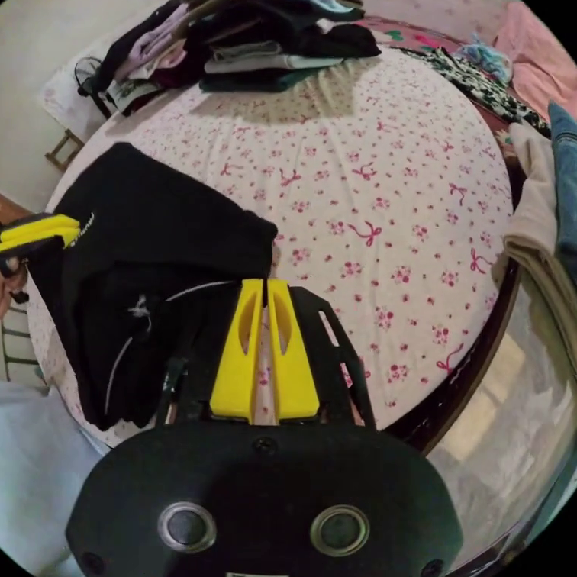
distance from camera to the surface at column 107, row 131 = 43.5cm
the surface at column 295, row 214/the surface at column 241, row 123 farther from lens = the surface at column 241, row 123
the surface at column 317, row 371 compared to the surface at column 435, row 263, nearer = the surface at column 317, row 371
sensor-to-surface at column 304, row 199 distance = 20.5cm
depth reading for the surface at column 372, row 237 = 18.2cm
distance from the surface at column 317, row 371 to the surface at column 107, row 131 = 92.5cm
the surface at column 295, row 214 distance from the surface at column 372, row 237 = 7.6cm
